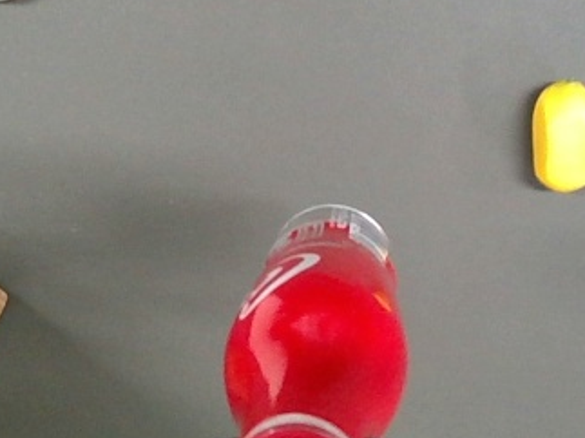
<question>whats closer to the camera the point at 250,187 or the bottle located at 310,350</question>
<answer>the bottle located at 310,350</answer>
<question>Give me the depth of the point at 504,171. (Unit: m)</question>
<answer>around 0.547 m</answer>
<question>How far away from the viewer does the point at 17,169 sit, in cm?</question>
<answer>around 57.6 cm</answer>
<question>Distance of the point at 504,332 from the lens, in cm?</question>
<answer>around 59.2 cm</answer>
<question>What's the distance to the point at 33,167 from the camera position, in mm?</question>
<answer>around 574 mm</answer>
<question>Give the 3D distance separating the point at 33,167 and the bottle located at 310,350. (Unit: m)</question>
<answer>around 0.462 m</answer>
